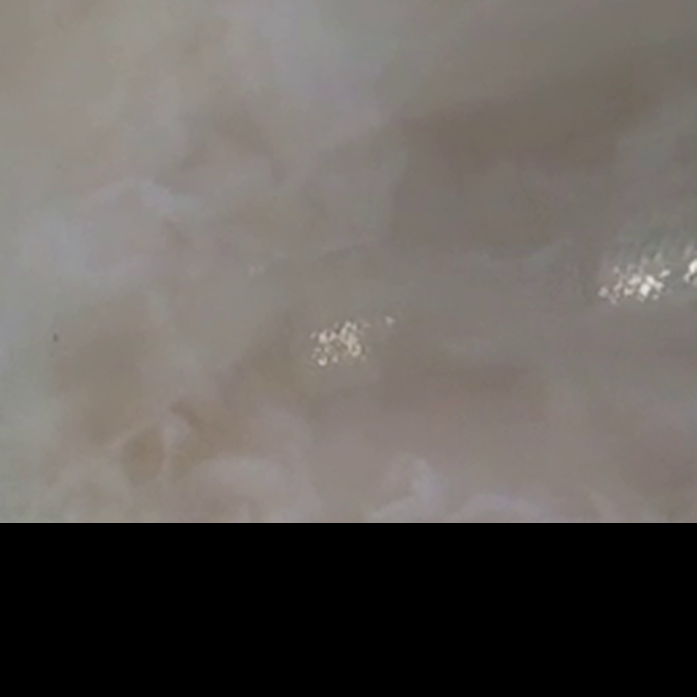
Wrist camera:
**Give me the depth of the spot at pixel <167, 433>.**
0.155 m

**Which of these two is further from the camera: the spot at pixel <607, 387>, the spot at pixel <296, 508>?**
The spot at pixel <296, 508>

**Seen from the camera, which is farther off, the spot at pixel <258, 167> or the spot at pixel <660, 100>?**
The spot at pixel <258, 167>

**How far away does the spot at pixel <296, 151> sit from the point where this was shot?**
0.137 m

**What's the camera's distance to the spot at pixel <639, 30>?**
0.110 m

